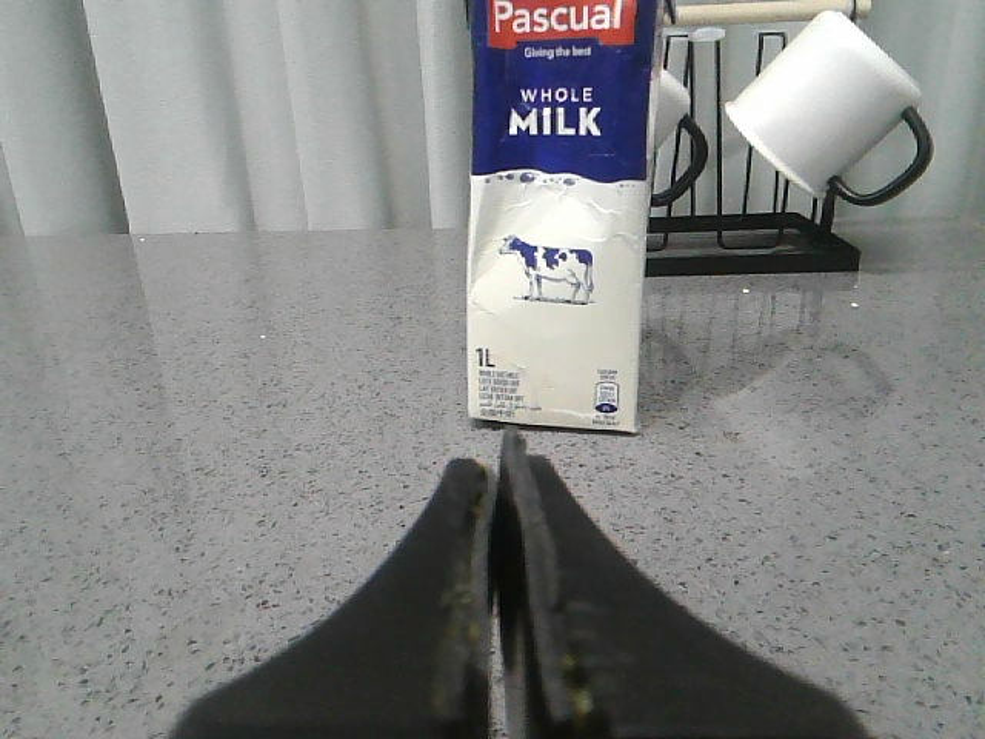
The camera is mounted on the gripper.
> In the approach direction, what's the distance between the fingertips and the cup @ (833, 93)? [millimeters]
roughly 388 millimeters
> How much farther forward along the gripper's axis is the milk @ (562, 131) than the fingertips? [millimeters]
roughly 200 millimeters
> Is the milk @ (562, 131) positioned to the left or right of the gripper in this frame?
right
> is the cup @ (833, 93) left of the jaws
no
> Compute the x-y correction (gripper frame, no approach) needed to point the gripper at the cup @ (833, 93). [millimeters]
212 millimeters to the right; 49 millimeters up
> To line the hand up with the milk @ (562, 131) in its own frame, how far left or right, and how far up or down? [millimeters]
29 millimeters to the right; 44 millimeters up
